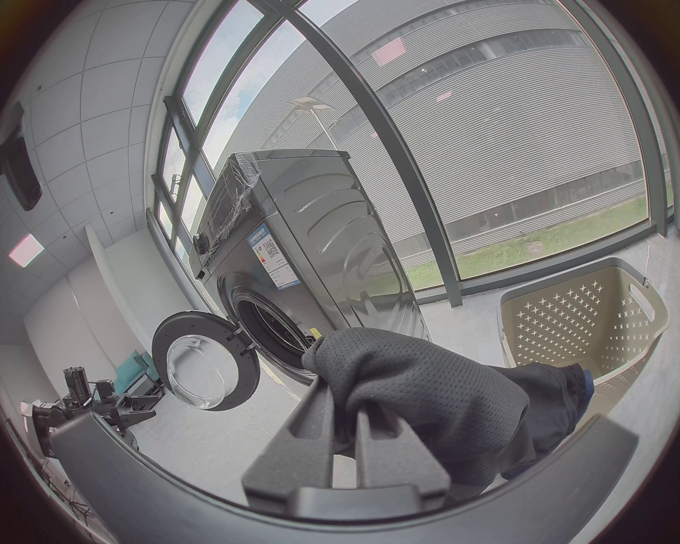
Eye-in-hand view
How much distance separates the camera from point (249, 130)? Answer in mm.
About 1037 millimeters.
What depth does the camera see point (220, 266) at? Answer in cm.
About 42.8 centimeters.
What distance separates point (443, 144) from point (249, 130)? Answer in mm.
About 1256 millimeters.
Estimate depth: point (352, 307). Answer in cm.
About 35.7 centimeters.
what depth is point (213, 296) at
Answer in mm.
About 599 millimeters.
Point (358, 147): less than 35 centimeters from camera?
No.
